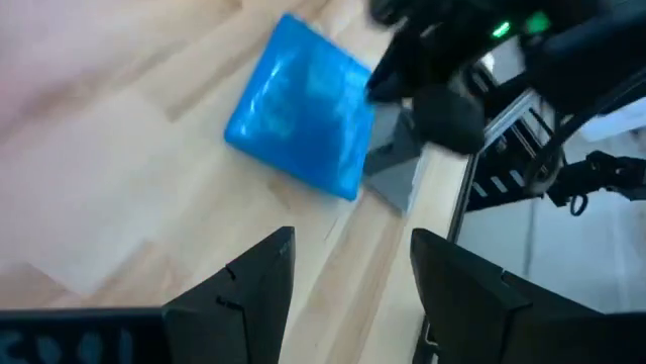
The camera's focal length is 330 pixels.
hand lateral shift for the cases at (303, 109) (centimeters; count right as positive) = -3.3
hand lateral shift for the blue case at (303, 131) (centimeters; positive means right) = -3.3
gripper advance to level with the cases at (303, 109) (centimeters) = 23.2
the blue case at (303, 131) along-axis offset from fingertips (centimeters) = 22.0
